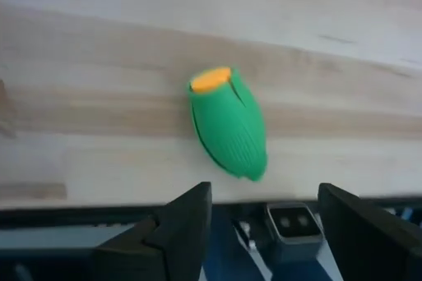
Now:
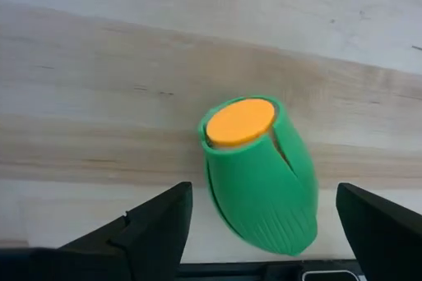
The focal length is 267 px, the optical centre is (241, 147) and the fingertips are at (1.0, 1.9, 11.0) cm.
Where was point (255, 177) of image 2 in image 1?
[221, 110]
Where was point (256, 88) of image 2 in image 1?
[221, 63]
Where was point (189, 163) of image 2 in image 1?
[179, 119]
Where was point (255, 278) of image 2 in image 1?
[231, 216]
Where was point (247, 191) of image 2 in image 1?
[217, 121]
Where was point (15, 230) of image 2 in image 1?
[56, 175]
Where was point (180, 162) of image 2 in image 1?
[173, 118]
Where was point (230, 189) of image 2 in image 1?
[207, 120]
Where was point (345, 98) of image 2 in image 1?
[280, 70]
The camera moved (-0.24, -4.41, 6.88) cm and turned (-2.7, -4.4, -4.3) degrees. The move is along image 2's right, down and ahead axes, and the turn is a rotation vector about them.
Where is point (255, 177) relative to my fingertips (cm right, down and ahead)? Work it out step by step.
Same point in image 1: (221, 110)
Lens distortion: small
Corrected for the turn = (221, 110) rotated by (2.7, 4.4, 4.3) degrees = (245, 97)
Shift in y = 97 − 177 = -80 px
Pixels from centre = 97 − 147 = -50 px
Depth = (focal length × move down − pixels from centre × move ahead) ÷ shift = (267 × (-4.41) − (-50) × 6.88) ÷ (-80) = (-1177.47 − (-344)) ÷ (-80) = -833.47 ÷ (-80) = 10.4 cm
Right of the camera = (x − centre x) × depth ÷ focal length = (255 − 241) × 10.4 ÷ 267 = 0.5 cm
Down from the camera = (y − centre y) × depth ÷ focal length = (177 − 147) × 10.4 ÷ 267 = 1.2 cm
From the fingertips = (right, down, depth) − fingertips = (0.5, 1.2, 10.4) − (1.0, 1.9, 11.0) = (-0.5, -0.7, -0.6) cm
Between the fingers? yes
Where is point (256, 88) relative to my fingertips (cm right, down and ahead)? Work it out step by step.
Same point in image 1: (221, 63)
Lens distortion: small
Corrected for the turn = (221, 63) rotated by (2.7, 4.4, 4.3) degrees = (248, 49)
Shift in y = 49 − 88 = -39 px
Pixels from centre = 49 − 147 = -98 px
Depth = (focal length × move down − pixels from centre × move ahead) ÷ shift = (267 × (-4.41) − (-98) × 6.88) ÷ (-39) = (-1177.47 − (-674.24)) ÷ (-39) = -503.23 ÷ (-39) = 12.9 cm
Right of the camera = (x − centre x) × depth ÷ focal length = (256 − 241) × 12.9 ÷ 267 = 0.7 cm
Down from the camera = (y − centre y) × depth ÷ focal length = (88 − 147) × 12.9 ÷ 267 = -2.9 cm
From the fingertips = (right, down, depth) − fingertips = (0.7, -2.9, 12.9) − (1.0, 1.9, 11.0) = (-0.3, -4.8, 1.9) cm
Between the fingers? no
